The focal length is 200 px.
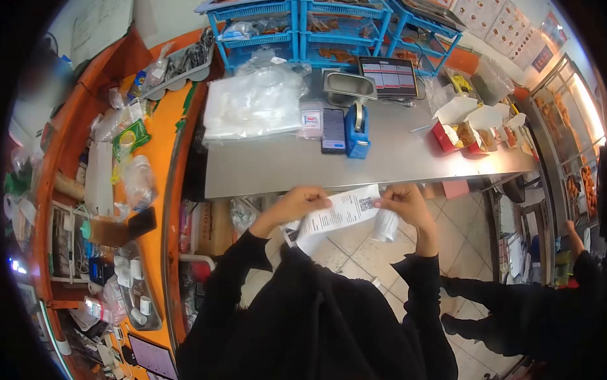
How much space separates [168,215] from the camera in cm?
54.6

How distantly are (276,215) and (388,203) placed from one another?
0.598 ft

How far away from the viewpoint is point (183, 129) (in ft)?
2.081

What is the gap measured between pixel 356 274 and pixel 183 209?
3.745ft

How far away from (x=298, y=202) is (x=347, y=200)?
0.260ft

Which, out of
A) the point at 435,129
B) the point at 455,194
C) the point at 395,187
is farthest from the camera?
the point at 455,194

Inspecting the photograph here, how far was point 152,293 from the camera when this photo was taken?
0.450 metres

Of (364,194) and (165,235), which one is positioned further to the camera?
(165,235)

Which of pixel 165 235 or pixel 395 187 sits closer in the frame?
pixel 395 187

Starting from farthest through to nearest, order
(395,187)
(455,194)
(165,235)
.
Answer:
(455,194)
(165,235)
(395,187)

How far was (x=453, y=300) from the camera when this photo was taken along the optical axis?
1.075 meters

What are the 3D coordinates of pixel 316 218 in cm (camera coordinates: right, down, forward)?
(2.2, 4.8, 33.1)

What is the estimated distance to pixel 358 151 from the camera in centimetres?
54.7

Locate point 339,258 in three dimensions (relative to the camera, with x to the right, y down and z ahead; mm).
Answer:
(240, 458, 1272)

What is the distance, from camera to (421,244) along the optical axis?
306 millimetres

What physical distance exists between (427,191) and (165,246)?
3.019 metres

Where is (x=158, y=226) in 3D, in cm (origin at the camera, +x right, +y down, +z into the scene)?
(-47.6, 11.8, 52.2)

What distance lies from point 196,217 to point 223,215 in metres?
0.166

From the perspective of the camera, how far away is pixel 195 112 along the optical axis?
0.703 meters

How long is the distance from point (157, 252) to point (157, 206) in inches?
6.11

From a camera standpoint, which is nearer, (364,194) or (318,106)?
(364,194)

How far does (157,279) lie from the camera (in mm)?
461

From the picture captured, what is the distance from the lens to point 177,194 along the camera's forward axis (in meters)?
0.605
